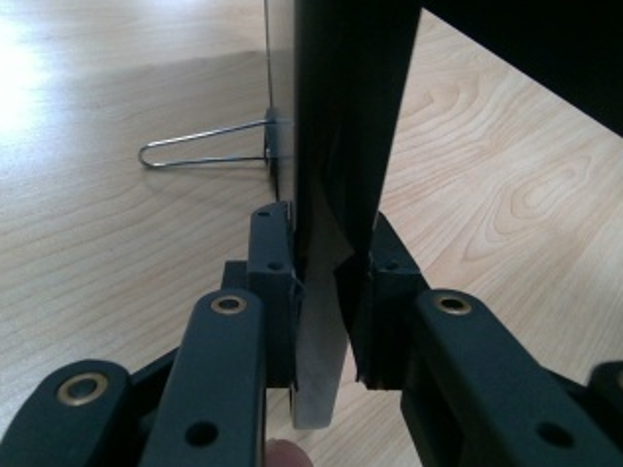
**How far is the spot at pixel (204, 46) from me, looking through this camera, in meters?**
Roughly 0.316 m.

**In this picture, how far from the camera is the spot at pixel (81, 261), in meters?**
Roughly 0.170 m.

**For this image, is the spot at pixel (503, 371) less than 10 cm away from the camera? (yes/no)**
Yes.

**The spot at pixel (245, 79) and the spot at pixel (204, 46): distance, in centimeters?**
Roughly 4.6 cm.

